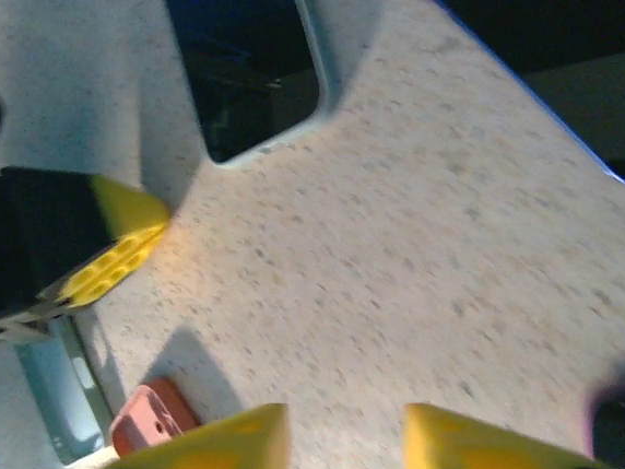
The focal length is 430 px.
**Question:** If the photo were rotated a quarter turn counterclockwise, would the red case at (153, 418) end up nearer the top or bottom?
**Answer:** bottom

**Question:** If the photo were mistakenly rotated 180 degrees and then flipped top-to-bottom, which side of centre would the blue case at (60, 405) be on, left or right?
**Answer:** right

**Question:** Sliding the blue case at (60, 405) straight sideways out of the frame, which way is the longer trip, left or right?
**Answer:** right

